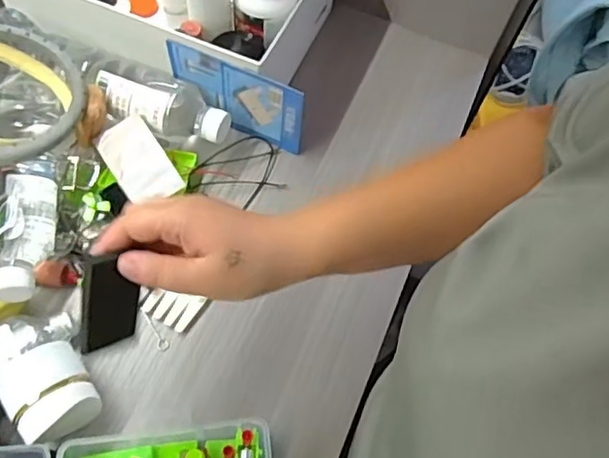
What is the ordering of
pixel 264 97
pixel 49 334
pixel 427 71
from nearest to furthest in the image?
1. pixel 49 334
2. pixel 264 97
3. pixel 427 71

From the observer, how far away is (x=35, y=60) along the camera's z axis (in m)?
0.58

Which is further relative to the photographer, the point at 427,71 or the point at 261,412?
the point at 427,71

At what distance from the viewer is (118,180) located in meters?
0.55

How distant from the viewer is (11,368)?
47.4 cm

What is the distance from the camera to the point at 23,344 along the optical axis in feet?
1.65

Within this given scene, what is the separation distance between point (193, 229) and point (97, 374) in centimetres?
20.4

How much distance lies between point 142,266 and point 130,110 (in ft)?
0.80

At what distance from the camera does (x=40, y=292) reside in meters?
0.55

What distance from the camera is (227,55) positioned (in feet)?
1.76

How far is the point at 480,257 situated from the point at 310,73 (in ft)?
1.79

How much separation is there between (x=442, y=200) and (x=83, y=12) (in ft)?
1.31

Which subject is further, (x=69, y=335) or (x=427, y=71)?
(x=427, y=71)

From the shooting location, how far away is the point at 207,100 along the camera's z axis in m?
0.61

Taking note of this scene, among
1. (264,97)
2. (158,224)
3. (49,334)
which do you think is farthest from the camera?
(264,97)

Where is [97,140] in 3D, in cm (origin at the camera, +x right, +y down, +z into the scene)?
(-19.6, -8.4, 56.9)

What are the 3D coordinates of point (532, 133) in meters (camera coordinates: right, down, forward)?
(0.146, -0.061, 0.385)

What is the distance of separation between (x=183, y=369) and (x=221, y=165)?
19.9cm

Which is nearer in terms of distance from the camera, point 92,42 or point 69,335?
point 69,335

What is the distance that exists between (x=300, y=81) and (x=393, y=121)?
159 mm

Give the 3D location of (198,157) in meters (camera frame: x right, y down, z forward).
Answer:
(-0.106, -0.071, 0.602)

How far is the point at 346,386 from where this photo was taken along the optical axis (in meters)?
0.54

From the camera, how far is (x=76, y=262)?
56.1cm
